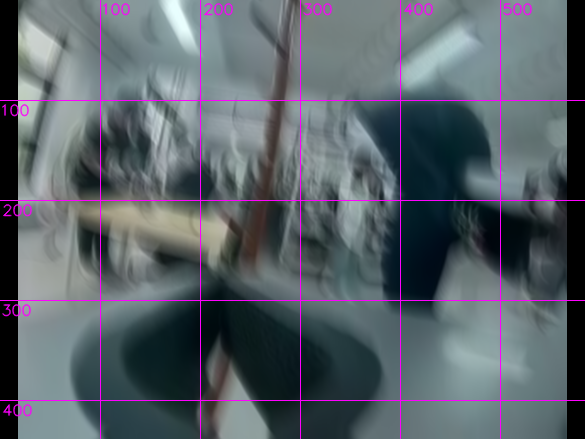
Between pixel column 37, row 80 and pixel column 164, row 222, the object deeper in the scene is pixel column 37, row 80.
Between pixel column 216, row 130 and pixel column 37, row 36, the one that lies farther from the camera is pixel column 216, row 130.
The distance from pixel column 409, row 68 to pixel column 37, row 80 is 4.39m.
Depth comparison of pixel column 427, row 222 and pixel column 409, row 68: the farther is pixel column 409, row 68.
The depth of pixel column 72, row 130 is 2.23m.
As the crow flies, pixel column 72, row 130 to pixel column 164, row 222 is 2.27m.
